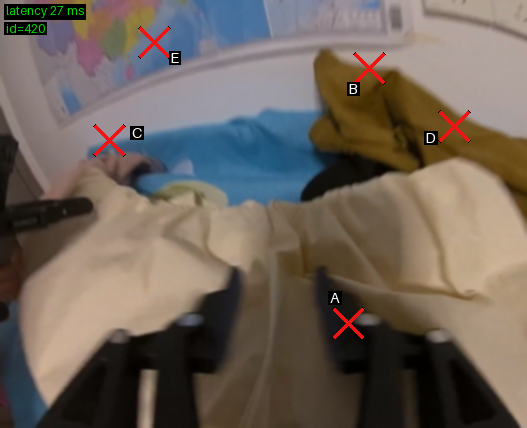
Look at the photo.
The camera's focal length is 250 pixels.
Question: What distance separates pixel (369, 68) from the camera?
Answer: 215 mm from the camera.

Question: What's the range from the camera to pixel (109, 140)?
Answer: 530 mm or so.

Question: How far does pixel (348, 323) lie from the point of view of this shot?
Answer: 73 mm.

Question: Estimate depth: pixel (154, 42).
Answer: Somewhere near 311 mm.

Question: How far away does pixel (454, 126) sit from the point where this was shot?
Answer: 164 mm or so.

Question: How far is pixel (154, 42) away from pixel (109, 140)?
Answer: Estimated: 322 mm.

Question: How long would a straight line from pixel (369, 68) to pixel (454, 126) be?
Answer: Roughly 111 mm.

